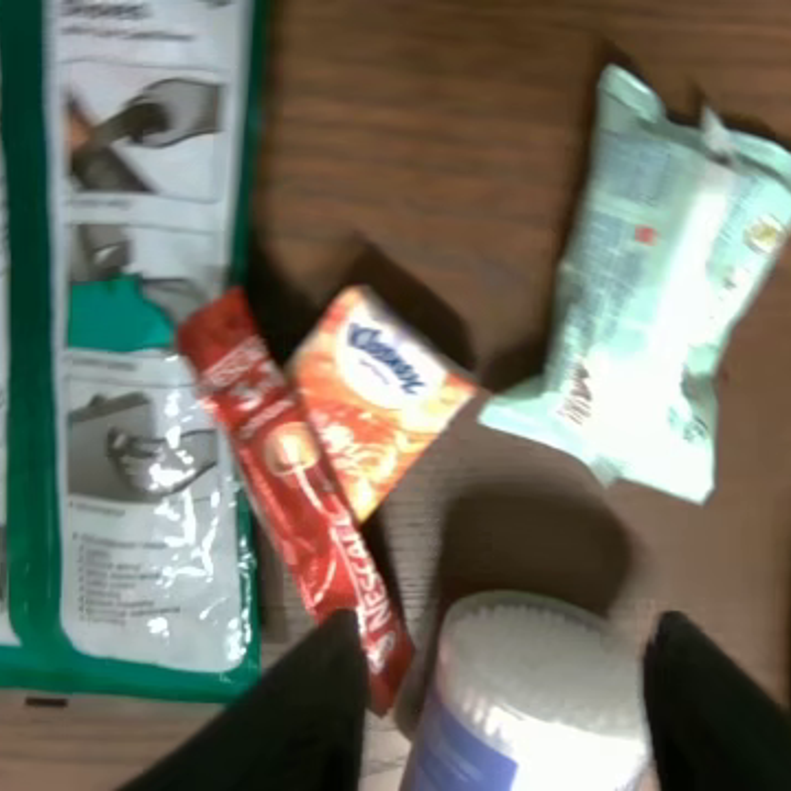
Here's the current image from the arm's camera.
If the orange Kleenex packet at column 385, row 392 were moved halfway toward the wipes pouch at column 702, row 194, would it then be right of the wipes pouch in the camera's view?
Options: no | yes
no
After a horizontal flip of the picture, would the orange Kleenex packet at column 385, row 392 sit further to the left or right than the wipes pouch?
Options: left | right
right
